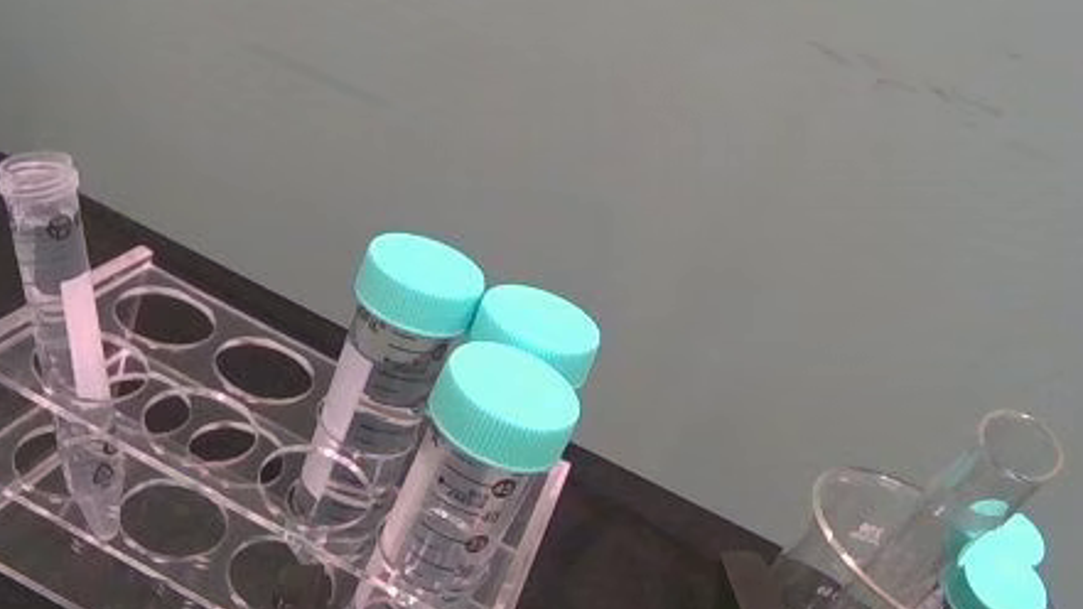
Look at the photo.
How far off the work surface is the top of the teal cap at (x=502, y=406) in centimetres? 13.8
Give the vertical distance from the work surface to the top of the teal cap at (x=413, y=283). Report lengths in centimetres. 13.3
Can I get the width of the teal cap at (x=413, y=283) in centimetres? 3.2
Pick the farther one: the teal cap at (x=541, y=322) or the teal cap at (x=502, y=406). teal cap at (x=541, y=322)
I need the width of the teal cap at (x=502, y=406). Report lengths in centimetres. 3.2
